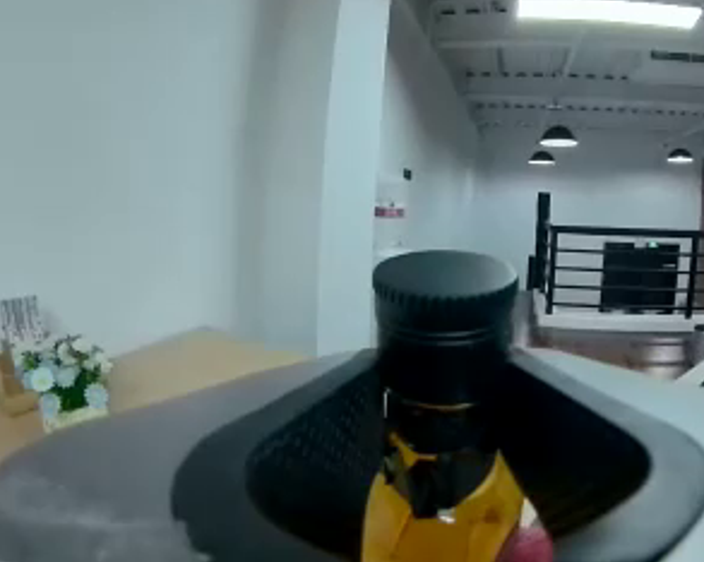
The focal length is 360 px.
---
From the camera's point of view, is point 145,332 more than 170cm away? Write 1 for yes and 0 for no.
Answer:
0
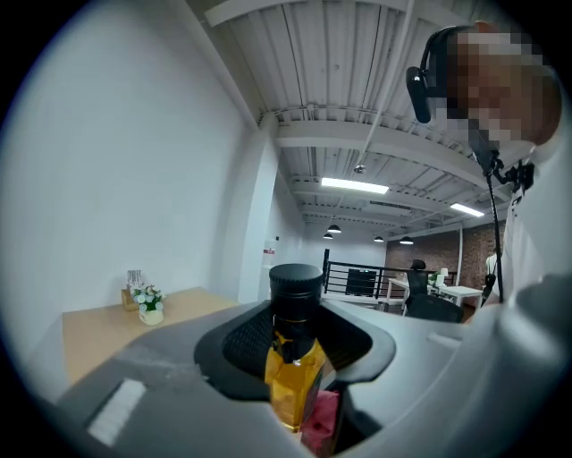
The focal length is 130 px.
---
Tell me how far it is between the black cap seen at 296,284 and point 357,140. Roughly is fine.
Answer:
approx 193cm
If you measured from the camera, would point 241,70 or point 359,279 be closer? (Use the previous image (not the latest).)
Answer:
The closer one is point 241,70.
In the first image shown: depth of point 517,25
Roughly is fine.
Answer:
I'd say 232cm.
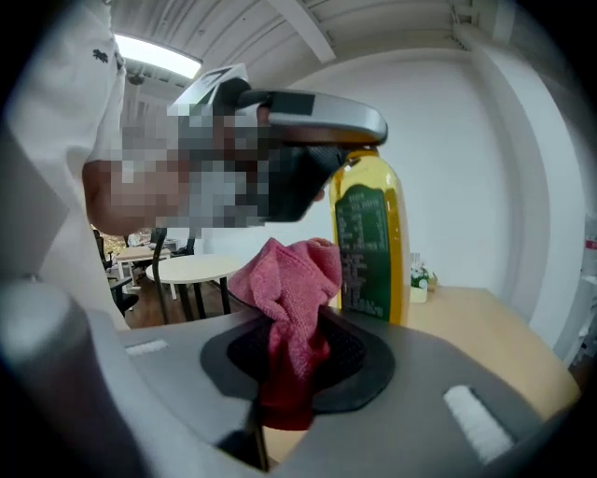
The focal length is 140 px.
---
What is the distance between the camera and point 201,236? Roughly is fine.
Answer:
The depth is 247cm.
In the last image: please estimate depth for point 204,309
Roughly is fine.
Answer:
Point 204,309 sits about 165cm away.
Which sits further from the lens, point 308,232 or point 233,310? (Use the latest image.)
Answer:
Point 233,310 lies farther out.
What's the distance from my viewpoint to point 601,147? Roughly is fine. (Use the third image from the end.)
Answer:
That's 370cm.
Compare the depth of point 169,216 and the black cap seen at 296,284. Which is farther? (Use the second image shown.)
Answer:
My answer is point 169,216.
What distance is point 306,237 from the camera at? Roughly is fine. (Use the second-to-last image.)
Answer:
Approximately 455cm.
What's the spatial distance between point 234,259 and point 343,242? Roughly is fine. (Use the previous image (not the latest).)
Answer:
403cm or so.
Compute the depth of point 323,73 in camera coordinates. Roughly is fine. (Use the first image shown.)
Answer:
115cm.
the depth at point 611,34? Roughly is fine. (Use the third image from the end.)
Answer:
Close to 202cm.
